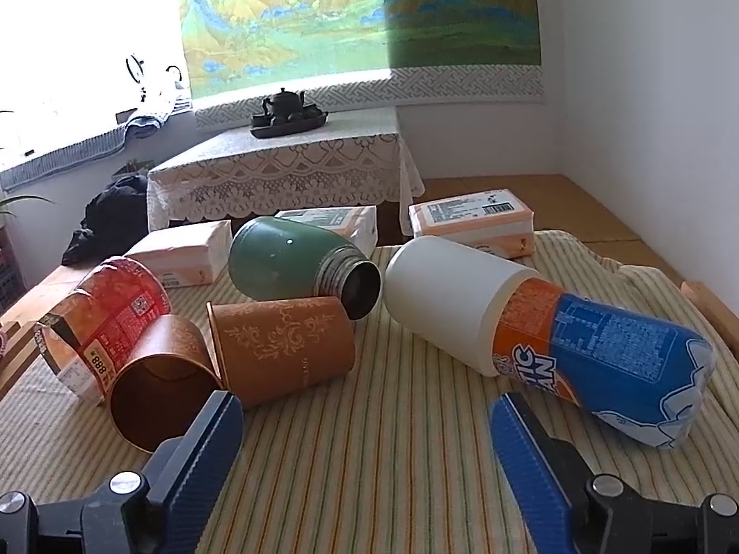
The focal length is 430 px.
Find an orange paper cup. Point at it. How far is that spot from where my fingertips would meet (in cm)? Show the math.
Where the fingertips would meet: at (369, 402), depth: about 12.9 cm
Orange paper cup: at (276, 349), depth: about 24.3 cm
Ahead = object depth - fingertip depth = 24.3 - 12.9 = 11.4 cm
Right of the fingertips: about -5.3 cm
Down from the fingertips: about 0.1 cm
Distance = sqrt(ahead^2 + right^2 + down^2) = sqrt(11.4^2 + (-5.3)^2 + 0.1^2) = 12.6 cm
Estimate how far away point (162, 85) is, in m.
2.151
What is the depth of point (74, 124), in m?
2.021
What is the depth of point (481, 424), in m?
0.236
